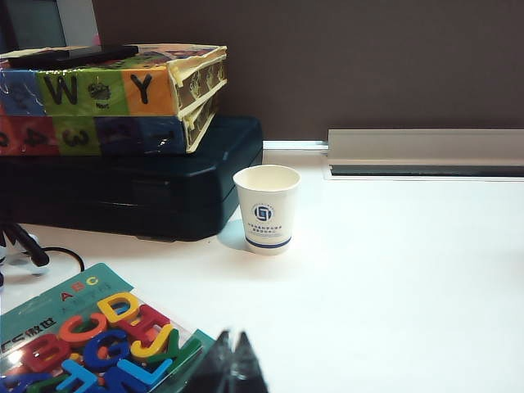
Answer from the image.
* **fingers to the colourful alphabet box seen at (115,90) forward along the approach axis:** 35.1 cm.
* **the dark blue case seen at (130,188) horizontal offset from tool tip:** 15.4 cm to the left.
* **the colourful alphabet box seen at (115,90) horizontal side vs hand:** Left.
